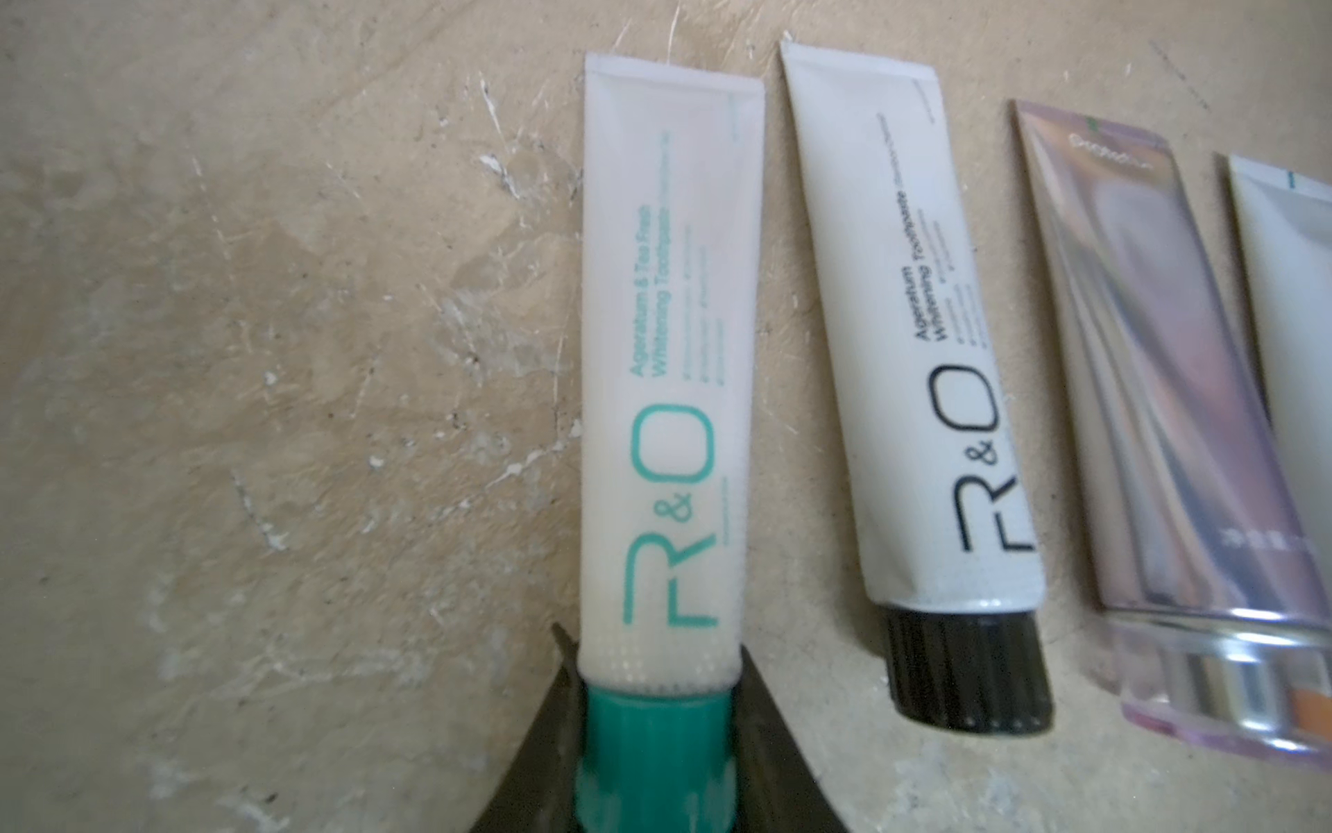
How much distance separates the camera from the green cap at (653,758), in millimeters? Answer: 71 mm
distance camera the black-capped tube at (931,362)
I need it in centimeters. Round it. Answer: 10 cm
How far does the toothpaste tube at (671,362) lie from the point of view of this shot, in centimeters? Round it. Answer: 9 cm
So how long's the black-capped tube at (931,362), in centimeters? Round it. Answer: 16 cm
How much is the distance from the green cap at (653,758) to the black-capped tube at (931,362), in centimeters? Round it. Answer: 9 cm
